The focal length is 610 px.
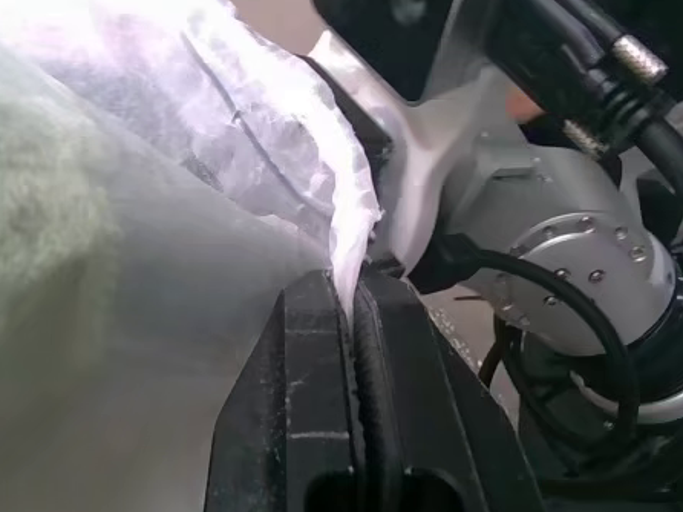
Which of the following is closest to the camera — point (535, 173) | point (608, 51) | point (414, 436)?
point (414, 436)

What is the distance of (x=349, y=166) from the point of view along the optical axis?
0.099m

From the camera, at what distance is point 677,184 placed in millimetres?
106

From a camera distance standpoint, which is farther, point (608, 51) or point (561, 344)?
point (561, 344)

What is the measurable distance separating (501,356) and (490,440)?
22.3cm

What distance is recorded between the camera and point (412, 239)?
6.31 inches

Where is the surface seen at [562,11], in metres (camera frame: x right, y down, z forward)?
(0.035, -0.039, 0.099)

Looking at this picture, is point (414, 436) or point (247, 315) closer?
point (414, 436)

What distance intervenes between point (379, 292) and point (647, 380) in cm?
18.5

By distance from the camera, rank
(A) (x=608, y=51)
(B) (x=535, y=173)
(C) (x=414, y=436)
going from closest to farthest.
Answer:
(C) (x=414, y=436)
(A) (x=608, y=51)
(B) (x=535, y=173)

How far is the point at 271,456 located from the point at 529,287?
0.160 m

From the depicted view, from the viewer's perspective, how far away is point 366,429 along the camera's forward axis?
0.065 meters

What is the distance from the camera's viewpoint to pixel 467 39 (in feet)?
0.328

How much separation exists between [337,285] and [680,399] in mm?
198

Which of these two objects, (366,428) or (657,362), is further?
(657,362)

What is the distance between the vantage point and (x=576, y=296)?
19.9 cm

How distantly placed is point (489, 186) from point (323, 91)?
0.088m

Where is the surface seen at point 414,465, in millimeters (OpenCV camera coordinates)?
(7, 20, 59)

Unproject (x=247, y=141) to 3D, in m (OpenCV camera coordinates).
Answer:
(-0.018, -0.022, 0.114)

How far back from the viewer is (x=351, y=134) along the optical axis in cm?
10.5

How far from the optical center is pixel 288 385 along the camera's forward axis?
6.7 cm

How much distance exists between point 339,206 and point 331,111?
22 millimetres

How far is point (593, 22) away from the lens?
0.097m
